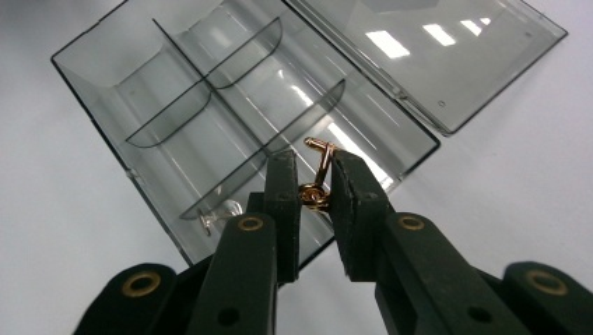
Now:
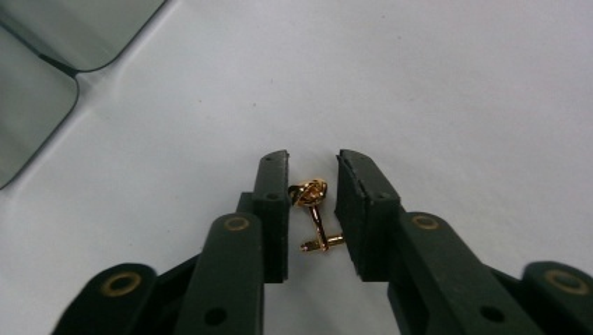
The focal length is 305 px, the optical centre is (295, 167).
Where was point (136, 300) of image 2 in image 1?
on the gripper
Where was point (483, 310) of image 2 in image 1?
on the gripper
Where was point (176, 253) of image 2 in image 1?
out of view
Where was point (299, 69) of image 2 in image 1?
[483, 253]
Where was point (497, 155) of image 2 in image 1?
out of view
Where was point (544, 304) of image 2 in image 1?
on the gripper
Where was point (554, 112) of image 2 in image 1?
out of view
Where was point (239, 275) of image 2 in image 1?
on the gripper
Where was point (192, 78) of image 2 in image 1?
hidden
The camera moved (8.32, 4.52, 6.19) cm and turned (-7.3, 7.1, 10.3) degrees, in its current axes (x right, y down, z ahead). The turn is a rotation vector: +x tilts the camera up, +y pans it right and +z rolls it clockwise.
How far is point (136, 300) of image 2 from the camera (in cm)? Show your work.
Same point in image 1: it moves with the camera, so can't triangulate
Depth ≈ 5.2 cm
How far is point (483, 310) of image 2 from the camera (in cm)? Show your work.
Same point in image 1: it moves with the camera, so can't triangulate
Depth ≈ 4.7 cm
